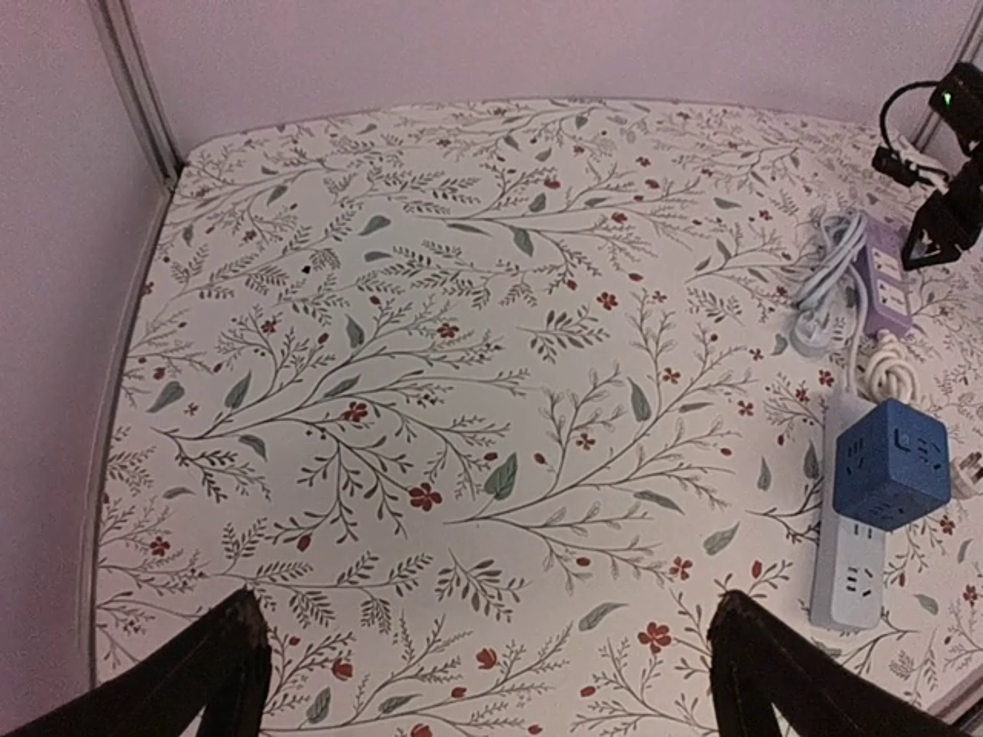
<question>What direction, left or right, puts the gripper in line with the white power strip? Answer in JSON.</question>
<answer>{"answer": "right"}</answer>
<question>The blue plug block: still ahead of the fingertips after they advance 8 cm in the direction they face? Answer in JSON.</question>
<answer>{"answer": true}</answer>
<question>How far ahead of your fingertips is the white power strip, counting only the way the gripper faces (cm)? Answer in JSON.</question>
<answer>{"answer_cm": 11.0}</answer>
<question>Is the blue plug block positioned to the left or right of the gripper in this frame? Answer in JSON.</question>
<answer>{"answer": "right"}</answer>
